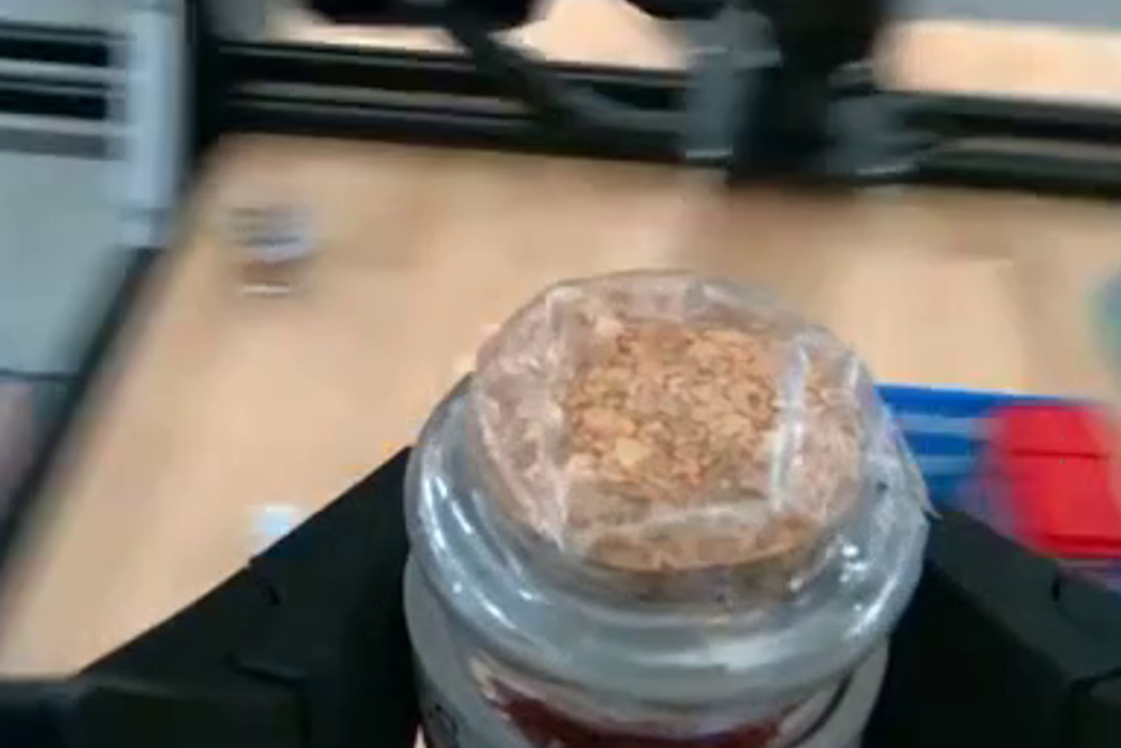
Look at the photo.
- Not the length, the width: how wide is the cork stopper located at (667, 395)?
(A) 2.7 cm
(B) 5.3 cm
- A
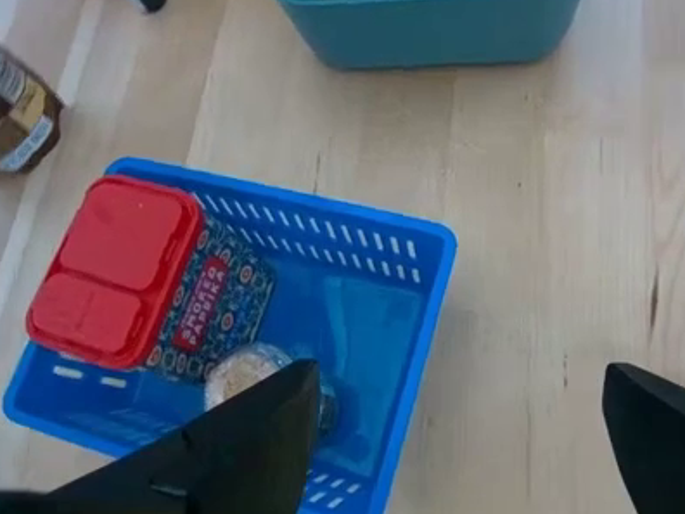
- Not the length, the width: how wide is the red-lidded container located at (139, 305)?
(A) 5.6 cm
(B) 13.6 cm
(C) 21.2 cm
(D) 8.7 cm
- D
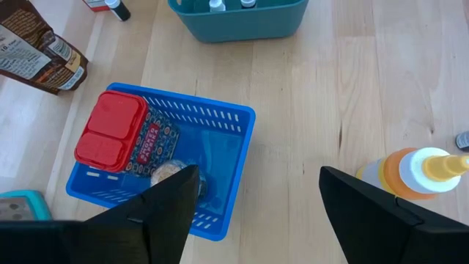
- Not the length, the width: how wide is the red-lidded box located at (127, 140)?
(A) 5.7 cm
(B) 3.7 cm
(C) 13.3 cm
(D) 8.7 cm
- D
